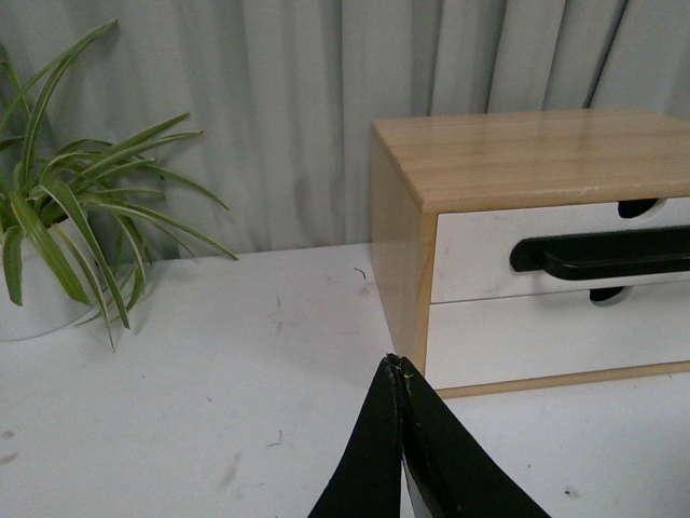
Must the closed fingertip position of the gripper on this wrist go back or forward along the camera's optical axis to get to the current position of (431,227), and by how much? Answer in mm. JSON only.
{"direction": "forward", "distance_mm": 211}

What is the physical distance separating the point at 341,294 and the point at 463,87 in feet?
1.01

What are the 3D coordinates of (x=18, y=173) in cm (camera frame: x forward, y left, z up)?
(47.4, 36.2, 10.2)

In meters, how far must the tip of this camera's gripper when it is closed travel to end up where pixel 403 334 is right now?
0.31

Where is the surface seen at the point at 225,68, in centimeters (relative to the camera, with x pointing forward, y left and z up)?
(51.1, 14.2, 23.5)

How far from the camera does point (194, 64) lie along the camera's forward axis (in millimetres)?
504

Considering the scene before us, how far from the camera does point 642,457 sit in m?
0.35

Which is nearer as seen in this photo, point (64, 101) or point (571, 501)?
point (571, 501)

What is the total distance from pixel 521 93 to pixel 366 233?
281 mm

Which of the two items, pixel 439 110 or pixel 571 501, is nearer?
pixel 571 501

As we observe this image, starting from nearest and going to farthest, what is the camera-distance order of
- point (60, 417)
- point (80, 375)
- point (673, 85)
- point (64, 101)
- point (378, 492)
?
point (378, 492) → point (60, 417) → point (80, 375) → point (64, 101) → point (673, 85)

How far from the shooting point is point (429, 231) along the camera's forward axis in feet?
1.03

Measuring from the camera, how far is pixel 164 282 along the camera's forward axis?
612 millimetres

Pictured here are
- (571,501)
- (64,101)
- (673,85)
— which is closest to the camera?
(571,501)

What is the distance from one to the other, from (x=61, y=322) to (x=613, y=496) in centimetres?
58.5

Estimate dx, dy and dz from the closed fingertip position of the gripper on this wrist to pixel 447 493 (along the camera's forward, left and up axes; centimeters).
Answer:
(-3.9, -0.6, -1.2)

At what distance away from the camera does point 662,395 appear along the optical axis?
0.41 meters

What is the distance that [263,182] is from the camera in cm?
59.1

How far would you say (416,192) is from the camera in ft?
1.05

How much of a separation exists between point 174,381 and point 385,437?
423mm

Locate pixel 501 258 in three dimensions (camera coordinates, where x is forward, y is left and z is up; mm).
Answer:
(330, -121, 5)

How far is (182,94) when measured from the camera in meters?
0.52

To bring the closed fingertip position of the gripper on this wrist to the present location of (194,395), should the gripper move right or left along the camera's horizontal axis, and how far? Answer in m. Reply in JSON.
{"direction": "left", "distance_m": 0.158}

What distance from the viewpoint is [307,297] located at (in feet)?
1.87

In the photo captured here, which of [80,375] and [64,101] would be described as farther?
[64,101]

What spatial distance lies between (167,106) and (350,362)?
0.38m

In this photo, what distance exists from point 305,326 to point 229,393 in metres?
0.12
